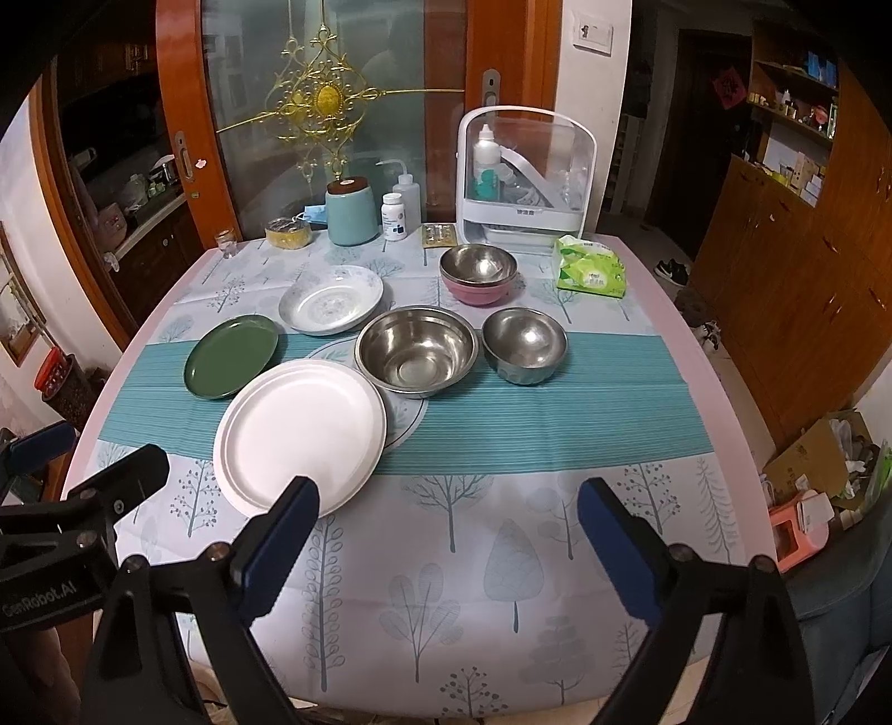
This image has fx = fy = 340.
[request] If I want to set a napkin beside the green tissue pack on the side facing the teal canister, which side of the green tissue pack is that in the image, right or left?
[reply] Left
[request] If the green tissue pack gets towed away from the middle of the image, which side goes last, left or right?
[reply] Left
